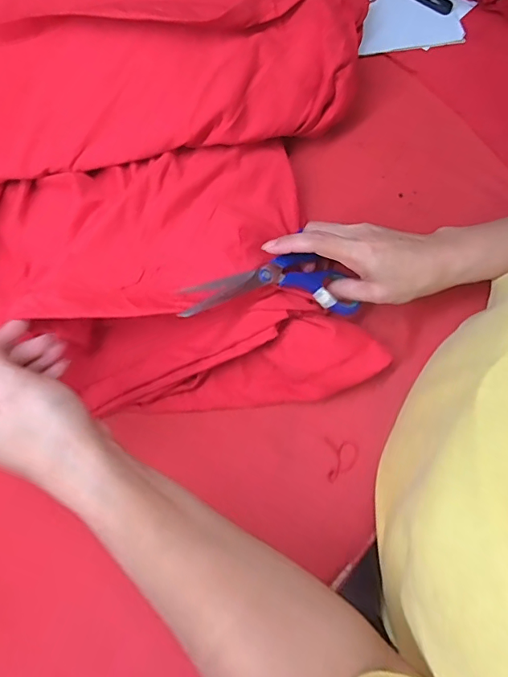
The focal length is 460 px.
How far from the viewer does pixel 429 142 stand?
17.58 inches

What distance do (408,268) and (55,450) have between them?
0.272 meters

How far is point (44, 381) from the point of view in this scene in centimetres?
31.7

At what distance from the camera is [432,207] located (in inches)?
17.36

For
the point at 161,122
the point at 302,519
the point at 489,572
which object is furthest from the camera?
the point at 302,519

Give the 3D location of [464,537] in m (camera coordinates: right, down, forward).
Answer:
(0.097, 0.081, 0.246)

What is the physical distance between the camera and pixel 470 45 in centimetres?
44.2

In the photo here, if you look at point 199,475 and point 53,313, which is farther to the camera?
point 199,475

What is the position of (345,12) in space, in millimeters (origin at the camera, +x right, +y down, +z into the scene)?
(89, -316, 363)

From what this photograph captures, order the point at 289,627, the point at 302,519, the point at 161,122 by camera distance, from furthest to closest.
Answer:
1. the point at 302,519
2. the point at 161,122
3. the point at 289,627

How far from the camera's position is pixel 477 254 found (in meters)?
0.356

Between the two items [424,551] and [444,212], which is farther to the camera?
[444,212]

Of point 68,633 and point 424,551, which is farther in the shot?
point 68,633

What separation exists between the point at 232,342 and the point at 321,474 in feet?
0.430

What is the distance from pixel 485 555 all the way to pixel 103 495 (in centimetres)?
20.1

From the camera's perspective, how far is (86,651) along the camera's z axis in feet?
1.466

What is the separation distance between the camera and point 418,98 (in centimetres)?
44.5

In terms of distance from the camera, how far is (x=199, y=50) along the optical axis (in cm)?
34.9

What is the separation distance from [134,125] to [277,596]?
363mm

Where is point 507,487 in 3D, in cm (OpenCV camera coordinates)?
(11.7, 6.0, 23.9)

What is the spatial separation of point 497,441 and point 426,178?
0.961ft

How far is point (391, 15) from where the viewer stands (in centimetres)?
45.0

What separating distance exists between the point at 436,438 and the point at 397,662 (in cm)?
13.4
